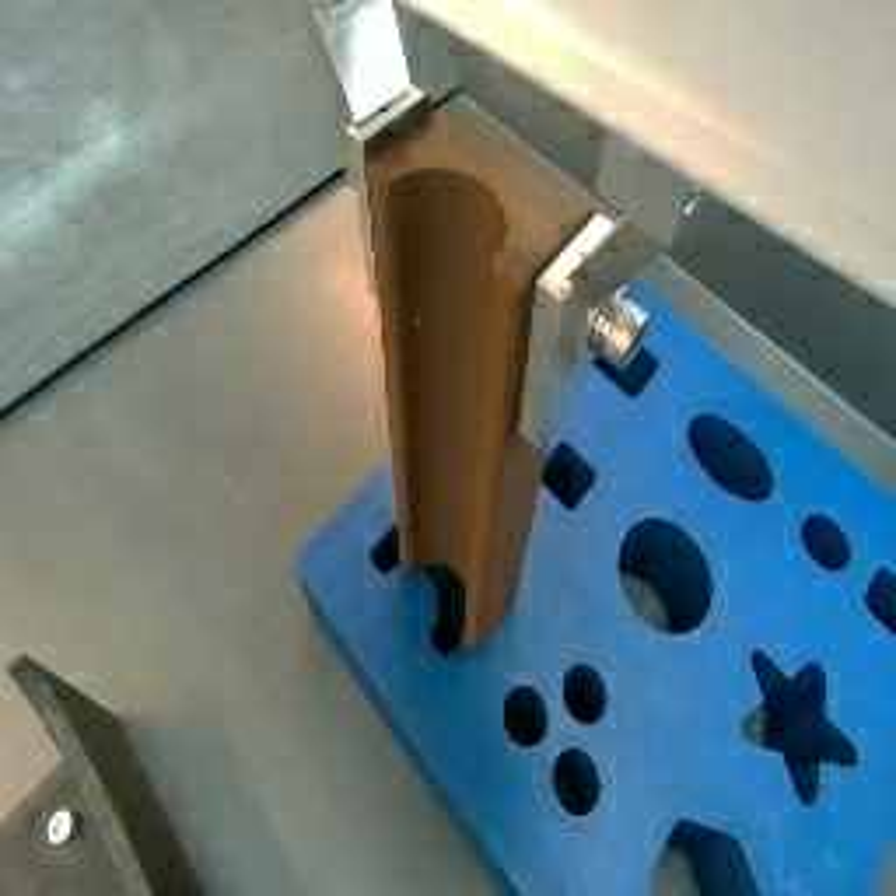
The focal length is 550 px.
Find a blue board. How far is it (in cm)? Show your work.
Pixel: (698, 561)
Edges: (450, 811), (883, 495)
Apparent size = √((883 - 450)² + (811 - 495)²) = 536 px
Physical size ≈ 23.7 cm
Distance = focal length · physical size / apparent size = 550 · 23.7 / 536 = 24.3 cm
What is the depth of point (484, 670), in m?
0.225
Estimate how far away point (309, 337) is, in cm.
35.9
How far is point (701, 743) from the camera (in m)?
0.215
